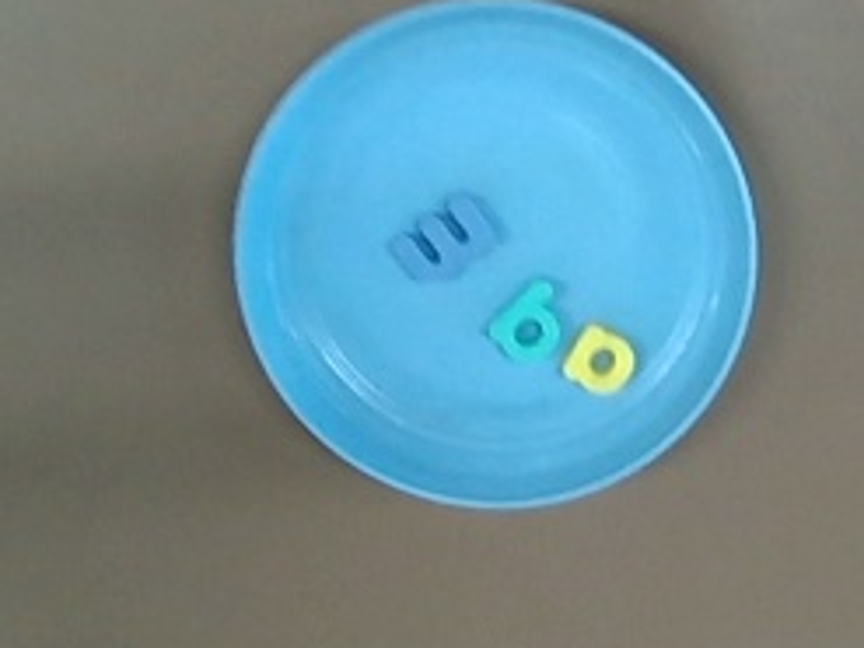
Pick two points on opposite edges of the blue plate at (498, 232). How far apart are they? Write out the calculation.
Physical size ≈ 19.8 cm
Edges: (236, 252), (753, 252)
Size in pixels = 753 − 236 = 517 px
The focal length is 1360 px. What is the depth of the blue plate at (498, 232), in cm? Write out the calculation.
Depth = focal length × physical size ÷ size in pixels = 1360 × 19.8 ÷ 517 = 52.1 cm
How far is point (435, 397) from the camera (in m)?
0.547
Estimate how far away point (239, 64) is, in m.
0.525
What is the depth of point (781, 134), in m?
0.534
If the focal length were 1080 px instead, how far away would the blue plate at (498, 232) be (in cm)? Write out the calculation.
Depth = focal length × physical size ÷ size in pixels = 1080 × 19.8 ÷ 517 = 41.4 cm
